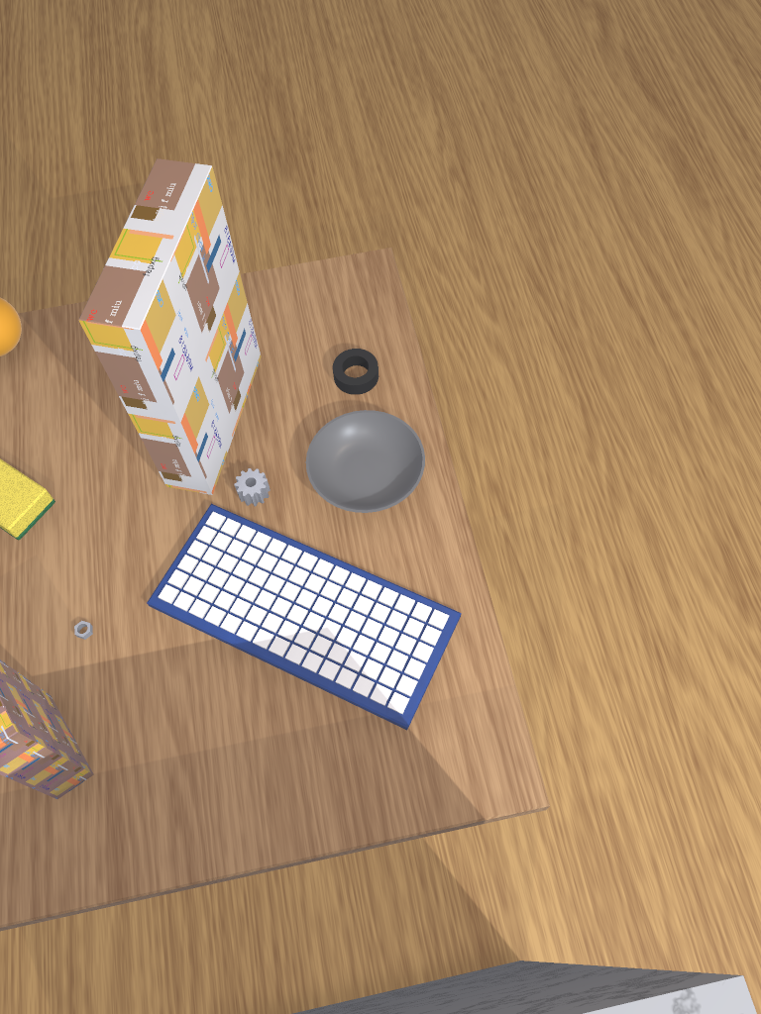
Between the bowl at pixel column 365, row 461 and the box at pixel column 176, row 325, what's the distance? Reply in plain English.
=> The straight-line distance between the bowl at pixel column 365, row 461 and the box at pixel column 176, row 325 is 28.0 cm.
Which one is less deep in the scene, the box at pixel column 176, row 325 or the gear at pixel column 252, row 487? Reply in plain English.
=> Of the box at pixel column 176, row 325 and the gear at pixel column 252, row 487, the shallower in depth is the box.
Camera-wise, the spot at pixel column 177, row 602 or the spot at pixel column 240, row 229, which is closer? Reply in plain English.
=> Of the spot at pixel column 177, row 602 and the spot at pixel column 240, row 229, the lower depth value goes to the spot at pixel column 177, row 602.
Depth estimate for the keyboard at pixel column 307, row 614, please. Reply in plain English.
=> The range from the camera to the keyboard at pixel column 307, row 614 is 87.6 cm.
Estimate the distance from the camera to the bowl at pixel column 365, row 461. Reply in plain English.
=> The camera's distance to the bowl at pixel column 365, row 461 comes out to 97.0 cm.
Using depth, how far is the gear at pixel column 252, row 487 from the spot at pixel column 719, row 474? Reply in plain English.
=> The Euclidean distance from the gear at pixel column 252, row 487 to the spot at pixel column 719, row 474 measures 113.9 cm.
